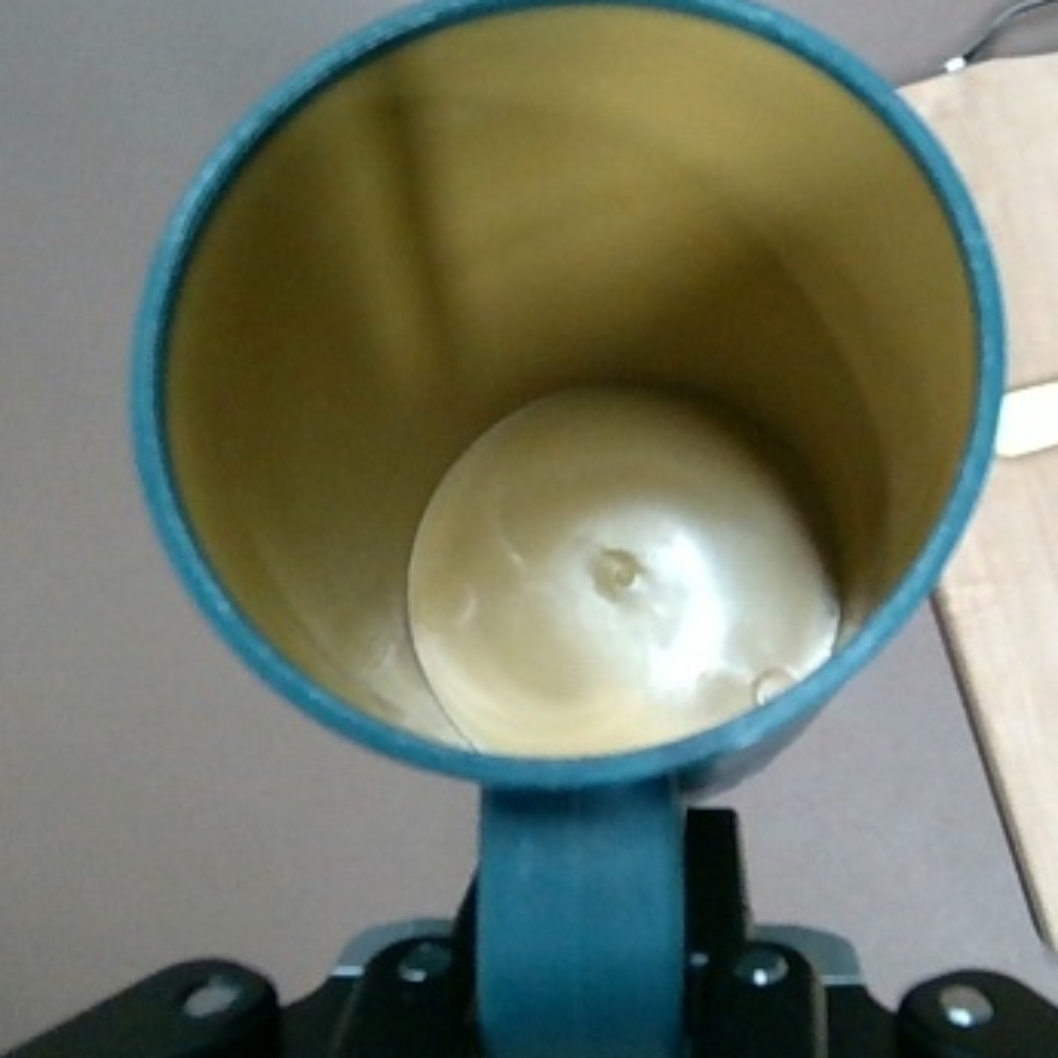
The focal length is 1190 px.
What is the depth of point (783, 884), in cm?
44.6
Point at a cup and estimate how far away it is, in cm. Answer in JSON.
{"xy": [571, 351], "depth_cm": 18.4}
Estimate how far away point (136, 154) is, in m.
0.43
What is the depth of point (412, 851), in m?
0.44
